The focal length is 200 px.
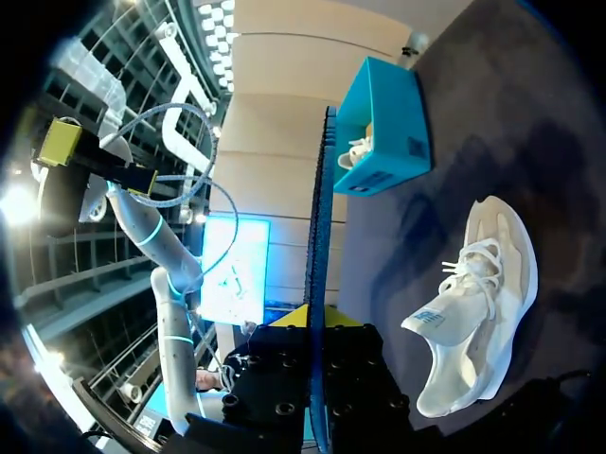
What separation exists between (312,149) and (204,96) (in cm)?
494.2

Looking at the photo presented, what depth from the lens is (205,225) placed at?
66.75 inches

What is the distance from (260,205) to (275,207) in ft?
0.485

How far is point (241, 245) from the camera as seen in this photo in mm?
1764

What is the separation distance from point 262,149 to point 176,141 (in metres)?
3.664

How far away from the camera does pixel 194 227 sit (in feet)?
18.170

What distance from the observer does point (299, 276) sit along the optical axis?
2113 mm

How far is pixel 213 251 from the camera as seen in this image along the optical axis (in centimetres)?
169.9

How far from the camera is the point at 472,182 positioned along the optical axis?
0.801 ft

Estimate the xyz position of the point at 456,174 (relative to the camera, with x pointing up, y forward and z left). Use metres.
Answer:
(0.104, 0.281, -0.251)

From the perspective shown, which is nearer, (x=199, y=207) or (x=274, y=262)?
(x=274, y=262)

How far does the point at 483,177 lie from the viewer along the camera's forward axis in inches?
8.68

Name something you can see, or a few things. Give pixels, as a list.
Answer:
- insole (321, 218)

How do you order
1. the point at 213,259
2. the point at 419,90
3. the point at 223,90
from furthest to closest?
1. the point at 223,90
2. the point at 213,259
3. the point at 419,90

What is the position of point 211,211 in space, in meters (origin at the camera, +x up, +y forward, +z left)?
(0.223, 1.874, 1.095)

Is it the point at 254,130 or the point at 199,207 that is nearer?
the point at 254,130

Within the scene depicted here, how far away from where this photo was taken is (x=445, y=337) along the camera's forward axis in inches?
4.57

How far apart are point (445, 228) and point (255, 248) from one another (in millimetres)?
1690
